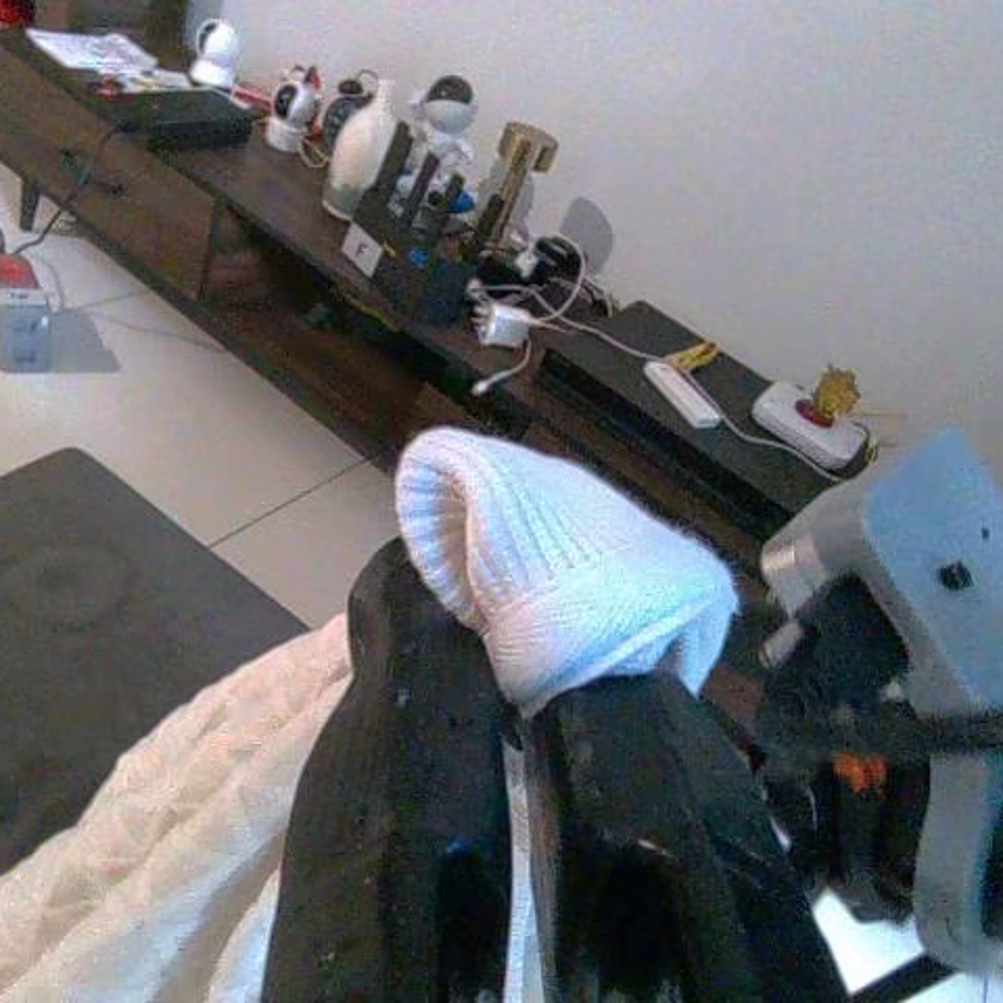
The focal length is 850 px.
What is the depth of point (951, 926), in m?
0.162
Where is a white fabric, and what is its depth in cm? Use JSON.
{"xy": [581, 590], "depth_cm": 7.0}
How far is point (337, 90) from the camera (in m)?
1.405
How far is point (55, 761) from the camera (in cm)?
53.0
